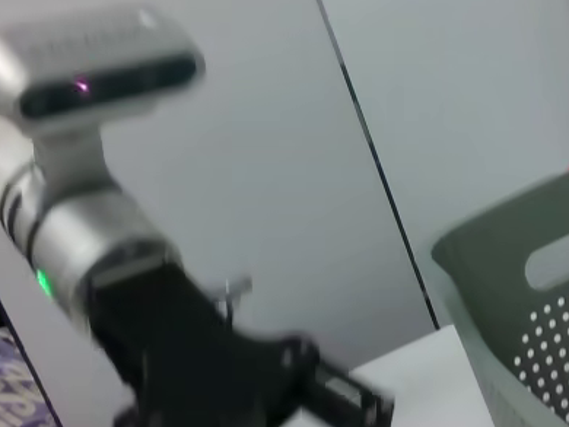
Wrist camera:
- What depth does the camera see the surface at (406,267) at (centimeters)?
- approx. 89.9 cm
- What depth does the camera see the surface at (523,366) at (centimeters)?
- approx. 54.5 cm
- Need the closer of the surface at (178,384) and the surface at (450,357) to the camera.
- the surface at (178,384)
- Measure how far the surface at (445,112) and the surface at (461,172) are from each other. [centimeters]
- approx. 6.4 cm
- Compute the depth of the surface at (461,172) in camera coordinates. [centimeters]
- approx. 87.6 cm
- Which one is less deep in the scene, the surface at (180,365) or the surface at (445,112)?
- the surface at (180,365)
